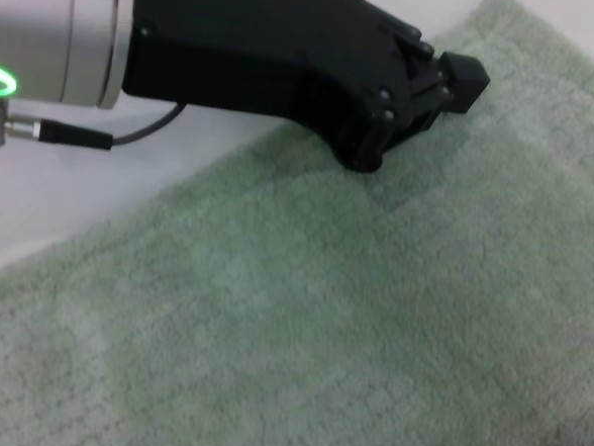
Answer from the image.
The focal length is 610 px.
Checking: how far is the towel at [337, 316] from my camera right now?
Around 227 millimeters.
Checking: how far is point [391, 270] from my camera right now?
Around 235 millimeters.
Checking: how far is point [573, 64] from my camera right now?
Around 280 millimeters.
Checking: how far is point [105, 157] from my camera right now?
Around 277 millimeters.
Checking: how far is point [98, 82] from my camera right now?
Around 181 millimeters.
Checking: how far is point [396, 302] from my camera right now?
Around 229 millimeters.
